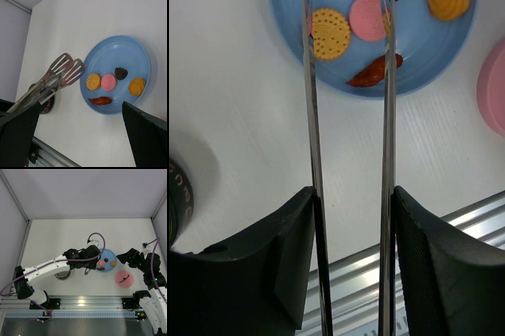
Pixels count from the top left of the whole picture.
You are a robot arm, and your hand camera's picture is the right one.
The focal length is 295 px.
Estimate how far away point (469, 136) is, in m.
0.340
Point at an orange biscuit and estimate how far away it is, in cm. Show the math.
Location: (331, 33)
Endpoints: (331, 9), (331, 59)
Size in the image = 59 − 9 = 50 px
Actual size ≈ 4.6 cm
Depth = focal length × actual size / size in the image = 295 × 4.6 / 50 = 27.1 cm
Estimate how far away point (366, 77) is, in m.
0.288
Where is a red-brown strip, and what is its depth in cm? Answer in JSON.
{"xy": [373, 73], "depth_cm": 28.8}
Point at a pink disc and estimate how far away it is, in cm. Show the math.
Location: (368, 16)
Endpoints: (349, 21), (381, 16)
Size in the image = √((381 − 349)² + (21 − 16)²) = 32 px
Actual size ≈ 3.3 cm
Depth = focal length × actual size / size in the image = 295 × 3.3 / 32 = 30.4 cm
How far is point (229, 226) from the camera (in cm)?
33.0
